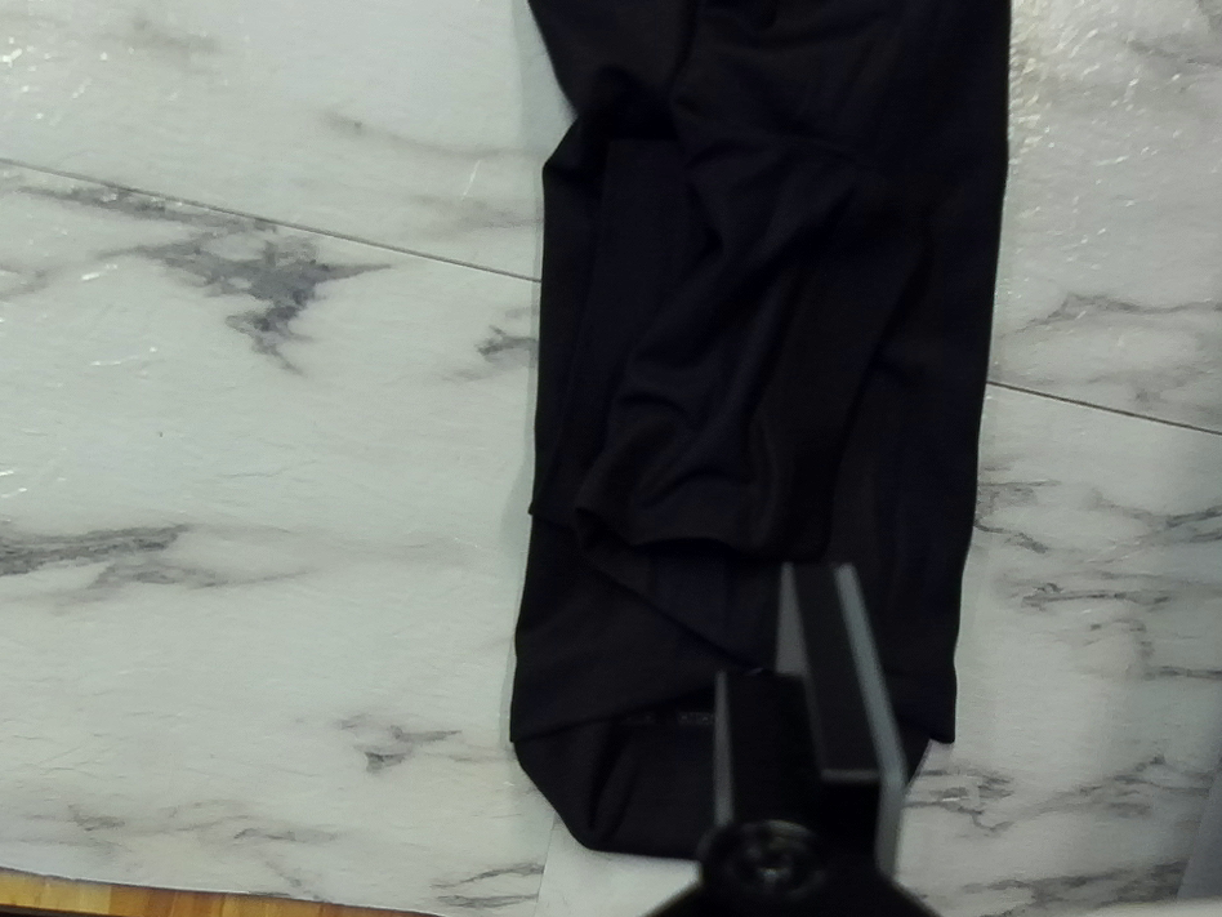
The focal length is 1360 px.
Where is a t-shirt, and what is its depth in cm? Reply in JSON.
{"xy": [771, 332], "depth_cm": 50.2}
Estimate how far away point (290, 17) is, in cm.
49.4
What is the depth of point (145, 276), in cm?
50.5
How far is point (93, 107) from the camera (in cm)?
48.9
